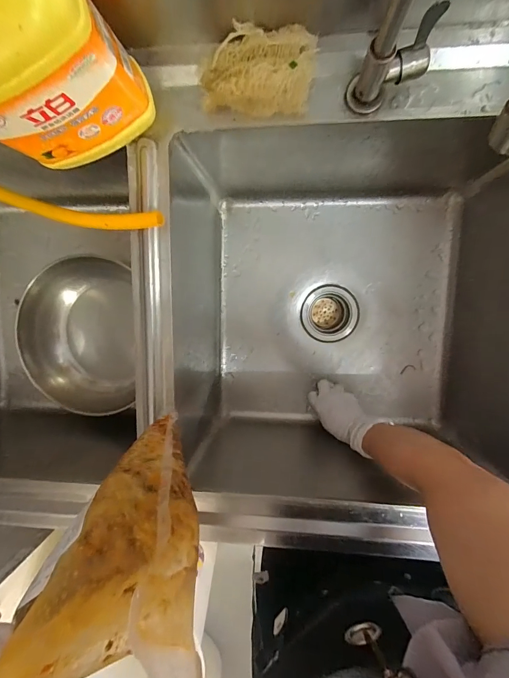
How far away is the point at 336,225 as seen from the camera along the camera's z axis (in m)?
0.652

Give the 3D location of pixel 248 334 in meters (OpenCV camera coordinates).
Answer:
(-0.013, -0.010, 0.703)

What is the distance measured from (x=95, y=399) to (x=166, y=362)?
312 mm

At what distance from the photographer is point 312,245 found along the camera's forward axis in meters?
0.662

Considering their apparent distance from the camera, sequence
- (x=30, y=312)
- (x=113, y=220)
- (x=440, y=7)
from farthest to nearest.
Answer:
(x=30, y=312) > (x=113, y=220) > (x=440, y=7)

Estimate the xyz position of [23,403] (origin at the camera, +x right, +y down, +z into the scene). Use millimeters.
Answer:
(-533, 150, 773)

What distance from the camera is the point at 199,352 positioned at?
2.003 ft

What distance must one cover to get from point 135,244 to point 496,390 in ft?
1.780

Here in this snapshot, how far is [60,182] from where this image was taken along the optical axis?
2.124 feet

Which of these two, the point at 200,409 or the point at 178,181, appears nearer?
the point at 178,181

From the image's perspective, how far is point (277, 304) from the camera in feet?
2.268

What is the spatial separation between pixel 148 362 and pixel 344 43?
425 millimetres

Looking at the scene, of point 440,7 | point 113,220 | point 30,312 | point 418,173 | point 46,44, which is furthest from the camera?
point 30,312

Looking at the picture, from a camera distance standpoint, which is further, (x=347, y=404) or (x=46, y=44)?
(x=347, y=404)

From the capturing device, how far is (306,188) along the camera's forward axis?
0.620m

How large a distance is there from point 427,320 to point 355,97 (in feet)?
1.398

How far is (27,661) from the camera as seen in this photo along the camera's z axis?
0.158m

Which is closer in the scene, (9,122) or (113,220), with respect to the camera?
(9,122)

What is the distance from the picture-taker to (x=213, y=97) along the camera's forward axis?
0.360 metres

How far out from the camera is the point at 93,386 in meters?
0.658

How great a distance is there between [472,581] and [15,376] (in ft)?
2.903

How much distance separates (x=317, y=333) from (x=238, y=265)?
0.214 m

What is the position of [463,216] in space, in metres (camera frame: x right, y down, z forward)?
(0.371, -0.217, 0.598)
